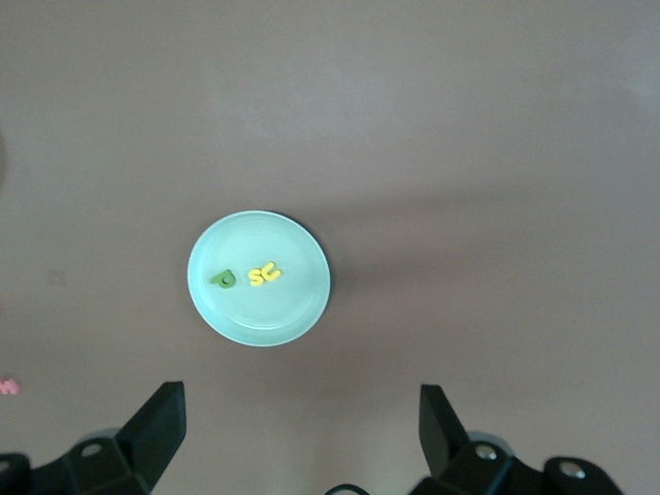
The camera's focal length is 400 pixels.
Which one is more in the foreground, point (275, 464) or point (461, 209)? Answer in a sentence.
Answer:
Pretty sure it's point (461, 209).
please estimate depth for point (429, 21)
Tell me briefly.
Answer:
Somewhere near 49.2 centimetres.
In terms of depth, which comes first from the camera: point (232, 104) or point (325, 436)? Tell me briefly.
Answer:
Point (232, 104).
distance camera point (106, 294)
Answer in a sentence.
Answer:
It's 59.6 centimetres away.
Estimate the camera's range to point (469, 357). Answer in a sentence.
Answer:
I'd estimate 59.6 centimetres.
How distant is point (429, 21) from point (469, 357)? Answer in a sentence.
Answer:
The distance is about 46.6 centimetres.
